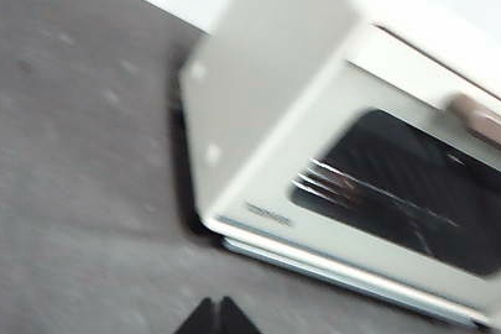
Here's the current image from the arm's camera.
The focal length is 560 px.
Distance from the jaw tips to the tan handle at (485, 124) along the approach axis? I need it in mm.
Looks like 206 mm.
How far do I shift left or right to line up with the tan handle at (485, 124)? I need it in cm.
For the tan handle at (485, 124): 15.1 cm right.
